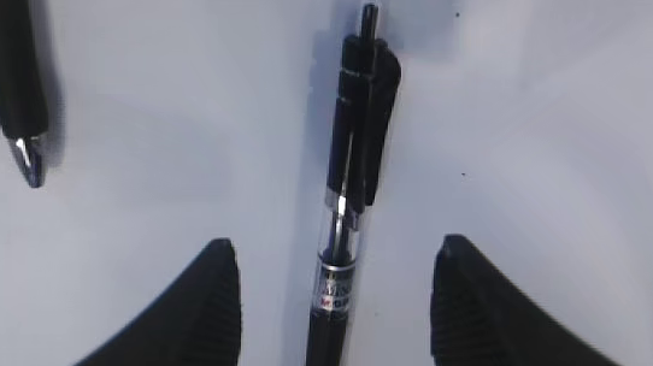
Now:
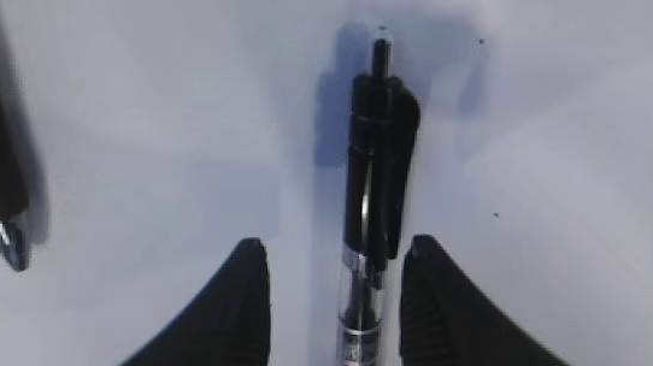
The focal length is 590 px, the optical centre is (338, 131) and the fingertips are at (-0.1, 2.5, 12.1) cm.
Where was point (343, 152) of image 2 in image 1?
[331, 102]
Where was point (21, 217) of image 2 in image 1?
[41, 140]
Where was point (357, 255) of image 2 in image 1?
[338, 197]
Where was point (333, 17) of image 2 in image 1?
out of view
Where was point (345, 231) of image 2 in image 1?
[328, 175]
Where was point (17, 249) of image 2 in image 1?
[36, 172]
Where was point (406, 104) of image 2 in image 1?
[389, 64]
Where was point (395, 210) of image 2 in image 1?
[374, 160]
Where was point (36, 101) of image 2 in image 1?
[63, 36]
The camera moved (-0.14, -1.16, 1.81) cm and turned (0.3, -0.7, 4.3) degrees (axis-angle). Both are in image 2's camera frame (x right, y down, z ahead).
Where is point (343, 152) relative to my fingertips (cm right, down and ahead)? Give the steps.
Match in image 1: (331, 102)
Lens distortion: small
Corrected for the turn = (331, 102) rotated by (-0.3, 0.7, -4.3) degrees = (336, 105)
Disparity in y = 105 − 152 = -47 px
Pixels from centre = 105 − 131 = -26 px
Depth = (focal length × move down − pixels from centre × move ahead) ÷ disparity = (590 × (-1.16) − (-26) × 1.81) ÷ (-47) = (-684.4 − (-47.06)) ÷ (-47) = -637.34 ÷ (-47) = 13.6 cm
Right of the camera = (x − centre x) × depth ÷ focal length = (343 − 338) × 13.6 ÷ 590 = 0.1 cm
Down from the camera = (y − centre y) × depth ÷ focal length = (152 − 131) × 13.6 ÷ 590 = 0.5 cm
Offset = (right, down, depth) − fingertips = (0.1, 0.5, 13.6) − (-0.1, 2.5, 12.1) = (0.2, -2.0, 1.5) cm
Would the fingertips close on that exact spot? no
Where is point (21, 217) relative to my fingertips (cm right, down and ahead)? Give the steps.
Match in image 1: (41, 140)
Lens distortion: small
Corrected for the turn = (41, 140) rotated by (-0.3, 0.7, -4.3) degrees = (52, 165)
Disparity in y = 165 − 217 = -52 px
Pixels from centre = 165 − 131 = 34 px
Depth = (focal length × move down − pixels from centre × move ahead) ÷ disparity = (590 × (-1.16) − 34 × 1.81) ÷ (-52) = (-684.4 − 61.54) ÷ (-52) = -745.94 ÷ (-52) = 14.3 cm
Right of the camera = (x − centre x) × depth ÷ focal length = (21 − 338) × 14.3 ÷ 590 = -7.7 cm
Down from the camera = (y − centre y) × depth ÷ focal length = (217 − 131) × 14.3 ÷ 590 = 2.1 cm
Offset = (right, down, depth) − fingertips = (-7.7, 2.1, 14.3) − (-0.1, 2.5, 12.1) = (-7.6, -0.4, 2.2) cm
Would the fingertips close on that exact spot? no
